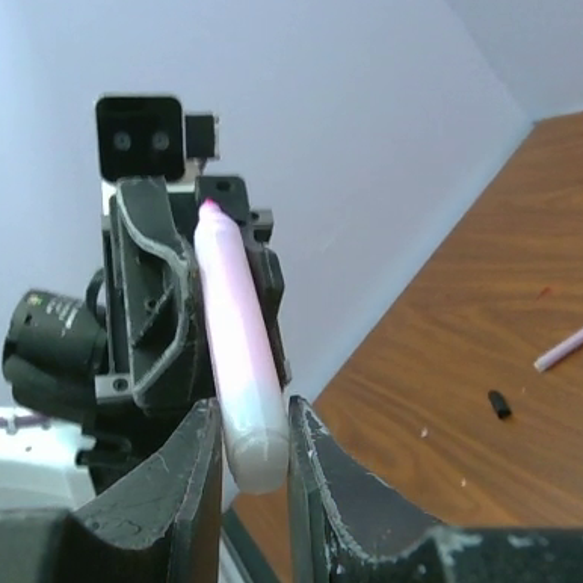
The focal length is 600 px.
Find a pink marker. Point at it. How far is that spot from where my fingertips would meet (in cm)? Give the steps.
Where the fingertips would meet: at (255, 413), depth ≈ 14.9 cm
Pink marker: at (243, 369), depth ≈ 13.8 cm
Forward = object depth - fingertip depth = 13.8 - 14.9 = -1.1 cm
Right of the fingertips ≈ -0.3 cm
Down from the fingertips ≈ -1.1 cm
Distance = √(forward² + right² + down²) = √((-1.1)² + (-0.3)² + (-1.1)²) = 1.6 cm
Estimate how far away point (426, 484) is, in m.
0.561
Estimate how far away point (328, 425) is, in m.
0.749
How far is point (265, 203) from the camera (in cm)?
76.9
